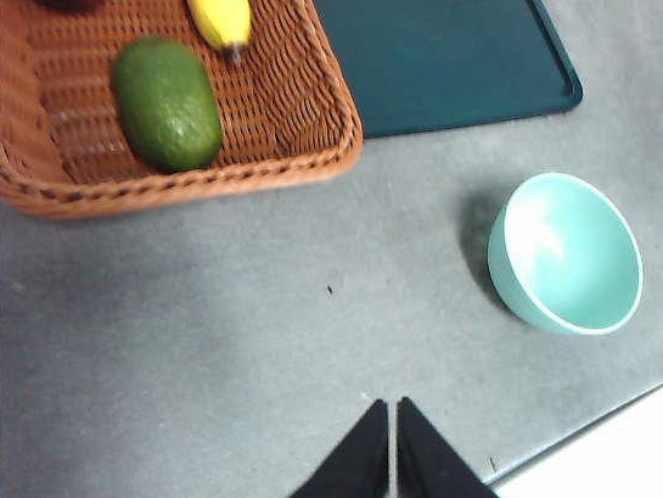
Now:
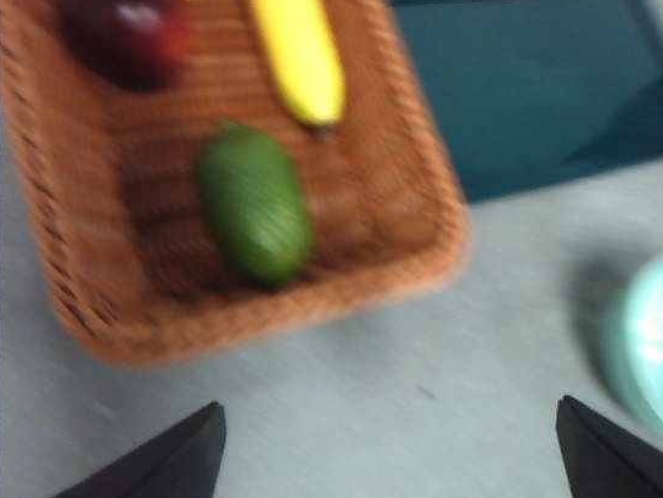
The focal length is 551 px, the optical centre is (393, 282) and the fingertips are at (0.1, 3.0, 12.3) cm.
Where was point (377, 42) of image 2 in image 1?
out of view
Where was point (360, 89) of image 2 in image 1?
[265, 18]
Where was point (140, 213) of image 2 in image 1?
[58, 118]
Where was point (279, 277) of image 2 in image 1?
[189, 165]
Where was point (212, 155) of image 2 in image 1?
[131, 55]
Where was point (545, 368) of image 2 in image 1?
[438, 276]
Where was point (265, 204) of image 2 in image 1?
[179, 95]
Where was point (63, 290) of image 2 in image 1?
out of view
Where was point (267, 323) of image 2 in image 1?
[173, 189]
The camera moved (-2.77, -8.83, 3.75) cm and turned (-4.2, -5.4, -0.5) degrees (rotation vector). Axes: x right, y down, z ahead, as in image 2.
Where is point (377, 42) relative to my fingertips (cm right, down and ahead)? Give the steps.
Match in image 1: out of view, so can't triangulate
Depth by eye ≈ 31.2 cm
Right of the camera = (x - centre x) · depth / focal length = (377 - 393) · 31.2 / 551 = -0.9 cm
Down from the camera = (y - centre y) · depth / focal length = (42 - 282) · 31.2 / 551 = -13.6 cm
From the fingertips = (right, down, depth) - fingertips = (-0.9, -13.6, 31.2) - (0.1, 3.0, 12.3) = (-1.0, -16.6, 18.9) cm
Between the fingers? no
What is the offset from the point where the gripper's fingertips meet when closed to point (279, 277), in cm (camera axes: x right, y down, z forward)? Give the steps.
Match in image 1: (189, 165)
Lens distortion: small
With the camera's turn undone = (189, 165) rotated by (4.2, 5.4, 0.5) degrees = (244, 125)
Disparity in y = 125 - 277 = -152 px
Pixels from centre = 125 - 282 = -157 px
Depth = (focal length · move down - pixels from centre · move ahead) / disparity = (551 · (-8.83) - (-157) · 3.75) / (-152) = (-4865.33 - (-588.75)) / (-152) = -4276.58 / (-152) = 28.1 cm
Right of the camera = (x - centre x) · depth / focal length = (279 - 393) · 28.1 / 551 = -5.8 cm
Down from the camera = (y - centre y) · depth / focal length = (277 - 282) · 28.1 / 551 = -0.3 cm
From the fingertips = (right, down, depth) - fingertips = (-5.8, -0.3, 28.1) - (0.1, 3.0, 12.3) = (-5.9, -3.3, 15.8) cm
Between the fingers? no
